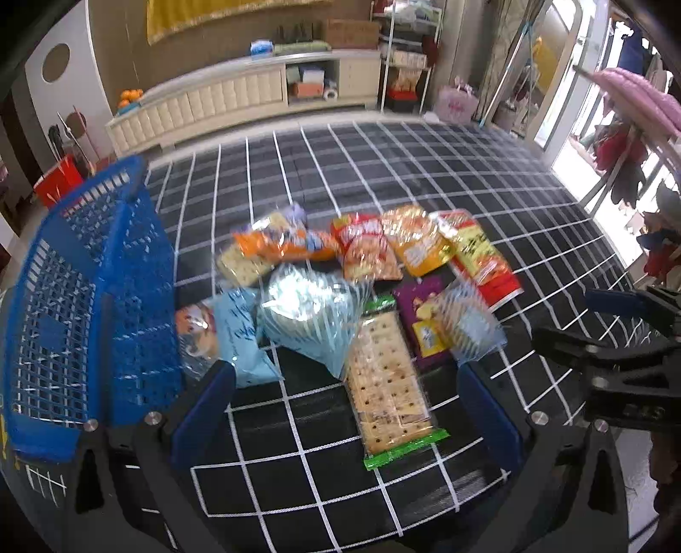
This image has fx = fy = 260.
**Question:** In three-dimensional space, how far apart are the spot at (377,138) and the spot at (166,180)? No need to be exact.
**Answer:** About 0.37 m.

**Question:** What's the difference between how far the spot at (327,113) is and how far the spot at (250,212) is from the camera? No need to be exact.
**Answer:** 1.01 m behind.

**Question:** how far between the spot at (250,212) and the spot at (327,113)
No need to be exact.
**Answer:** Around 1.38 m.

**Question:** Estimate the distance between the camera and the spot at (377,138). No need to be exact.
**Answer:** Its depth is about 0.41 m.

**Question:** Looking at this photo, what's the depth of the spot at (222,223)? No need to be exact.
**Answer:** 0.29 m.

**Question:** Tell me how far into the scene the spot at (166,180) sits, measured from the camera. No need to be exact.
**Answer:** Estimated at 0.34 m.

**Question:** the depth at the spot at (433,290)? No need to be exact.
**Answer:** The spot at (433,290) sits about 0.25 m away.

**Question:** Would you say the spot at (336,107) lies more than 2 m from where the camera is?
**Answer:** No

